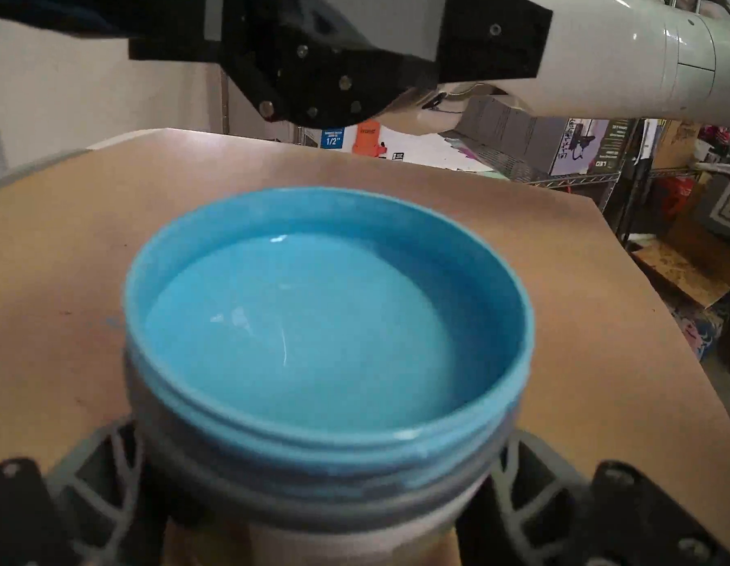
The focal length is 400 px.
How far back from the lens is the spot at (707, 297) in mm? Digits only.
1400
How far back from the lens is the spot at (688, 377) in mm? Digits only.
182
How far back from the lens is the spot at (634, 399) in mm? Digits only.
164
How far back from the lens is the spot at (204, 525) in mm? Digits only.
63
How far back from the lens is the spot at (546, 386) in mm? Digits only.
163
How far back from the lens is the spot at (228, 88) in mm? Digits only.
930
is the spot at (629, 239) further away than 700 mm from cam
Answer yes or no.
yes
